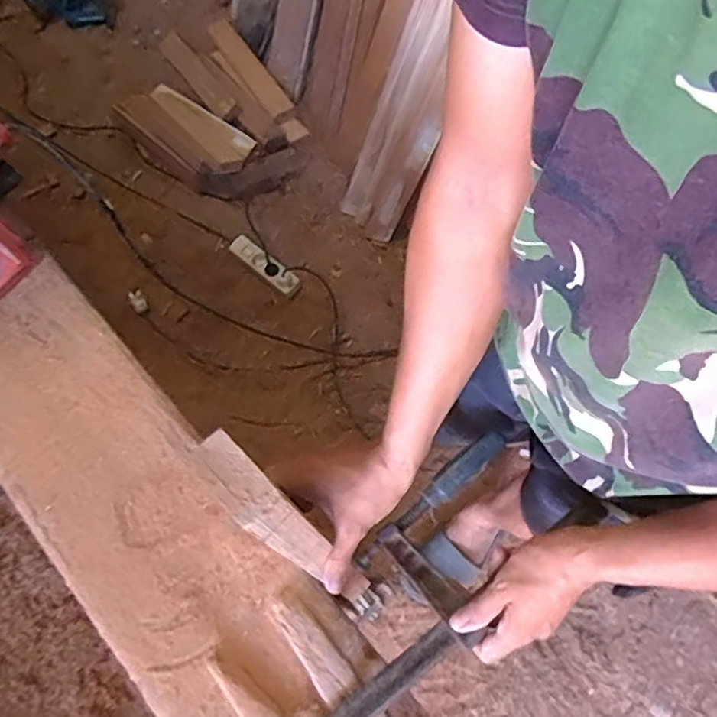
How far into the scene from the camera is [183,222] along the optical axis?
5.340 ft

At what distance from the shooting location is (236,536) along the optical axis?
24.99 inches

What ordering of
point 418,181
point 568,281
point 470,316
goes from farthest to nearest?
point 418,181
point 470,316
point 568,281

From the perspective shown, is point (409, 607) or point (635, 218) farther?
point (409, 607)

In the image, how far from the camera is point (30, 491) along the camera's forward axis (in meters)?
0.661

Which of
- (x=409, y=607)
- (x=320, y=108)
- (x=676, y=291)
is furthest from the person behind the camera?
(x=320, y=108)

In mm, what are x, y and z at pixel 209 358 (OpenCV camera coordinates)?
(-366, 1, 1453)

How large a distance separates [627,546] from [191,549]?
0.428 metres

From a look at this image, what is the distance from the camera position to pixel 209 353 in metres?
1.456

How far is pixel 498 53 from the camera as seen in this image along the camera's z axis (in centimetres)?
32.6

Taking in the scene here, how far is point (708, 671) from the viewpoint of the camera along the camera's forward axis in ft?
3.768

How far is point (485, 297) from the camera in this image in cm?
46.1

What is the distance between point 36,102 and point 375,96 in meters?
1.214

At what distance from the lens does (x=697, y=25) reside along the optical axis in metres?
0.194

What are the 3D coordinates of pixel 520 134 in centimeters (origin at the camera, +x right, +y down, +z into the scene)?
(10.1, -13.9, 36.8)

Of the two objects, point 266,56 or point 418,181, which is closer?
point 418,181

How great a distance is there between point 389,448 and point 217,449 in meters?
0.170

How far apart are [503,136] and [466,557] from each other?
1.012 metres

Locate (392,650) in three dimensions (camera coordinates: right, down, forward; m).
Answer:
(0.066, 0.564, 1.147)

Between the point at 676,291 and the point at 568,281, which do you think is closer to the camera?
the point at 676,291

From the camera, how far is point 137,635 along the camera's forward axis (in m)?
0.602

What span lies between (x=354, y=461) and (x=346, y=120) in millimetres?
1204

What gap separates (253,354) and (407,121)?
2.151ft
